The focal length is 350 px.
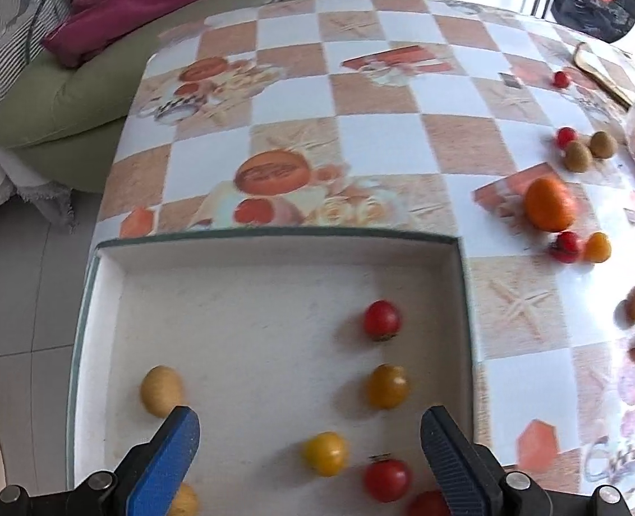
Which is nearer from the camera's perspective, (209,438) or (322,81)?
(209,438)

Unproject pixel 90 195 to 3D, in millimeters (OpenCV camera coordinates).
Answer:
(-765, -247, 992)

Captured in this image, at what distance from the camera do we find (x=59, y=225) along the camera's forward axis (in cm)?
92.4

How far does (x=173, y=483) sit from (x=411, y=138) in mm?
251

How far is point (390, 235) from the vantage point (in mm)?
174

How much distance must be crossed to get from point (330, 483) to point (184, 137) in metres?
0.269

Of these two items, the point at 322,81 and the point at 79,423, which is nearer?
the point at 79,423

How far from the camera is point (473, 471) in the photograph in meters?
0.067

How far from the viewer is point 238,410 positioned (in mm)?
166

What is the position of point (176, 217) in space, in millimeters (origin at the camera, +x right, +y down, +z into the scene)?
(-97, -30, 226)

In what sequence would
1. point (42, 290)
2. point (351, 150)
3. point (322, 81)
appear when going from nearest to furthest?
point (351, 150) → point (322, 81) → point (42, 290)

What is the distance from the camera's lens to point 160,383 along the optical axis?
0.154 metres

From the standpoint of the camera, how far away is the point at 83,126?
60.3 cm

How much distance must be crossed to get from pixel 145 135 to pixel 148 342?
0.189 m

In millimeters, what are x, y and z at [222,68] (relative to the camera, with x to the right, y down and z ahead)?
(-91, -194, 301)

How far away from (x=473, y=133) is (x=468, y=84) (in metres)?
0.071

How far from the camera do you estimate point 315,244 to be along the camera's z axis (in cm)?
18.4

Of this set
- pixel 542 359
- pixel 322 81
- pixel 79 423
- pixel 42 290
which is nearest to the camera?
pixel 79 423

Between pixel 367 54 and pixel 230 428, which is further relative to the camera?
pixel 367 54

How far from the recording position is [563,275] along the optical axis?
0.190 meters

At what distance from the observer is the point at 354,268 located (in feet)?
0.649

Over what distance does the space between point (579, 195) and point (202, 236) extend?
10.86 inches

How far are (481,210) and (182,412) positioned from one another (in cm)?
20.9
